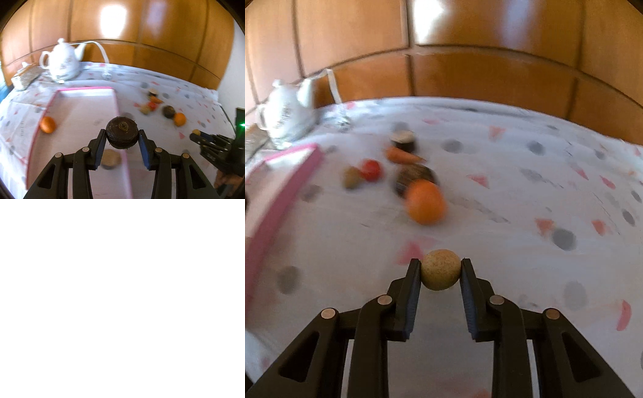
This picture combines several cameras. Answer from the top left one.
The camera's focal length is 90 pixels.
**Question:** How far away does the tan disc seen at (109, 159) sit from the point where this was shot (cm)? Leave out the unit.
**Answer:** 13.4

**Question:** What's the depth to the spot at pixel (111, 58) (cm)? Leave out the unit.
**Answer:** 45.3

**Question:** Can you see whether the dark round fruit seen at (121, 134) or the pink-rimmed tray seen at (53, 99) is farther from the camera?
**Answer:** pink-rimmed tray

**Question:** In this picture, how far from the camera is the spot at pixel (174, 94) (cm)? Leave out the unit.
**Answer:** 37.5

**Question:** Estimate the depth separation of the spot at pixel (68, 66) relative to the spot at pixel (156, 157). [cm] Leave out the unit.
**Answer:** 24.8

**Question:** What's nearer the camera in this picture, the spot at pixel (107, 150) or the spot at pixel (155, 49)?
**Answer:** spot at pixel (107, 150)

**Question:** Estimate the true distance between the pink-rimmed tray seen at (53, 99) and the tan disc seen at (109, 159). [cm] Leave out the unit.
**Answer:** 23.3

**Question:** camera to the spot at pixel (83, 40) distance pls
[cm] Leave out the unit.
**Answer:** 38.0

